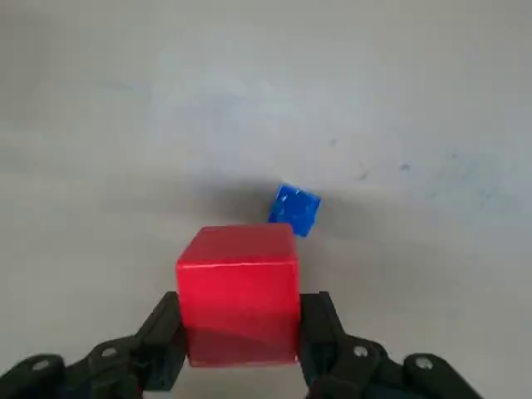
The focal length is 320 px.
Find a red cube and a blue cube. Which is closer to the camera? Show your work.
Red cube: pixel (237, 273), depth ≈ 11.4 cm
Blue cube: pixel (294, 207), depth ≈ 23.4 cm
Compare the depths: 11.4 < 23.4
Answer: red cube
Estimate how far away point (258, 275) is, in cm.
11.4
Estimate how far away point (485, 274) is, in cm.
27.3
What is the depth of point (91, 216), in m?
0.269
